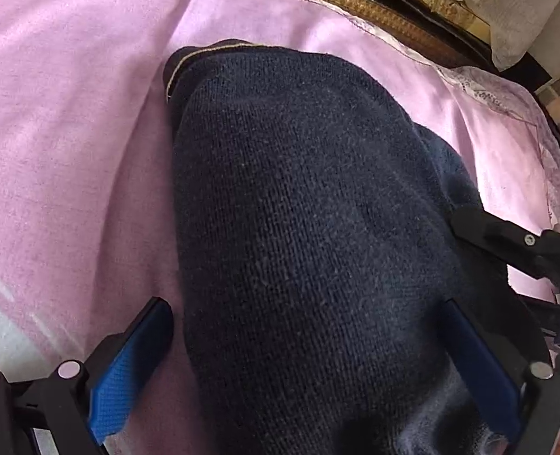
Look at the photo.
The spot at (220, 320) is at a depth of 8.6 cm.
The spot at (449, 237) is at a depth of 12.7 cm.
The spot at (528, 28) is at a depth of 42.2 cm.
The spot at (293, 409) is at a depth of 7.3 cm.
The spot at (229, 157) is at a depth of 10.1 cm.
The spot at (192, 312) is at a depth of 9.3 cm.
